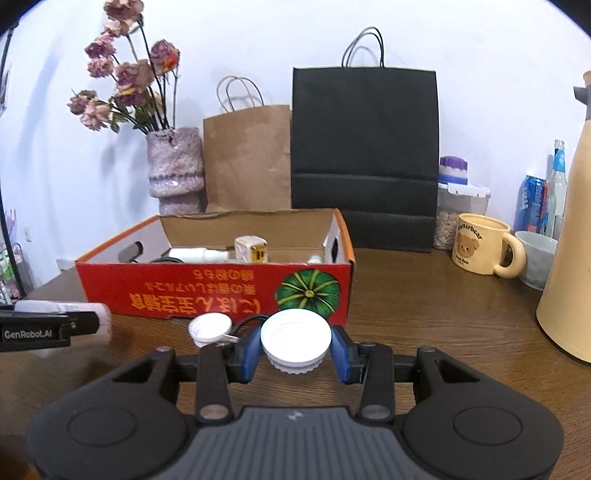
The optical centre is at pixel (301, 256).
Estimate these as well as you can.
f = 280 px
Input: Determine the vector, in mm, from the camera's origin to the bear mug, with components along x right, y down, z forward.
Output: (276, -33, 345)
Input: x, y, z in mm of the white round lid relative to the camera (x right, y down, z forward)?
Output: (0, 36, 127)
